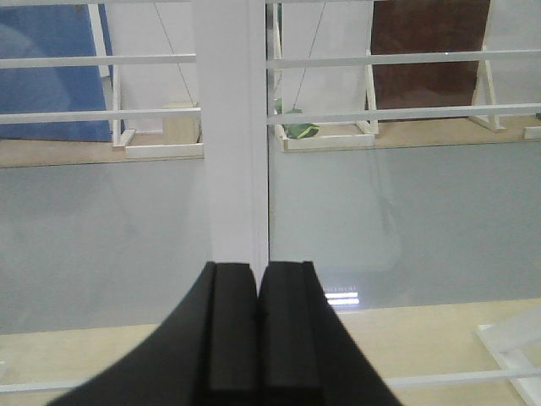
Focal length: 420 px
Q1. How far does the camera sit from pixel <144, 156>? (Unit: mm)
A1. 528

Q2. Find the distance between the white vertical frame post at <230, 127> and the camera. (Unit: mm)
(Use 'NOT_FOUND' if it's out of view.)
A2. 484

